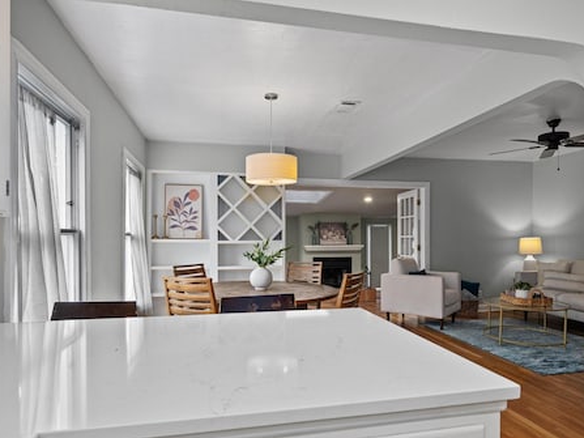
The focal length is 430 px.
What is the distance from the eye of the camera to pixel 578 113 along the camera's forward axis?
4.64 m

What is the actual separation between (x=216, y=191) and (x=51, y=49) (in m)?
3.56

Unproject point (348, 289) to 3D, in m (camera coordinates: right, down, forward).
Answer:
(0.47, 0.59, 3.51)

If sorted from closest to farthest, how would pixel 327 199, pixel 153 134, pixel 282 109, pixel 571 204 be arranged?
pixel 282 109, pixel 153 134, pixel 571 204, pixel 327 199

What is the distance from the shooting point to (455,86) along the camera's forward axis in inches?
137

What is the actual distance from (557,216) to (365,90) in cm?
485

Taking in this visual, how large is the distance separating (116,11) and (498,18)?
2018 mm

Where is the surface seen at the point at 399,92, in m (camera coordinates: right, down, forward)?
(0.96, -1.13, 3.84)

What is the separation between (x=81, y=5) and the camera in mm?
2447

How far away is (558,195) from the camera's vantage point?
684cm

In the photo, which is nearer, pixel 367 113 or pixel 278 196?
pixel 367 113

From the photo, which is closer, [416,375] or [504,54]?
[416,375]

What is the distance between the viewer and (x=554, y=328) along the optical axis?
17.6ft

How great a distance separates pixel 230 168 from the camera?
6024mm

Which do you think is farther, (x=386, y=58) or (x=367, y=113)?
(x=367, y=113)

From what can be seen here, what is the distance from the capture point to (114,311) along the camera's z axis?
201cm

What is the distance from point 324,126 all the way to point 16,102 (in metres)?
3.54

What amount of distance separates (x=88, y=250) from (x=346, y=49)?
2261mm

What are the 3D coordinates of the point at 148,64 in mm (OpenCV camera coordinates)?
(-1090, -1166, 3288)

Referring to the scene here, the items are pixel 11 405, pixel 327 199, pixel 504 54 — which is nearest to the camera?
pixel 11 405

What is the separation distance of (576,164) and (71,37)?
6906 mm

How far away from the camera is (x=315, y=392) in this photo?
0.85 m

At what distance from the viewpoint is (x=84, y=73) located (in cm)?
303
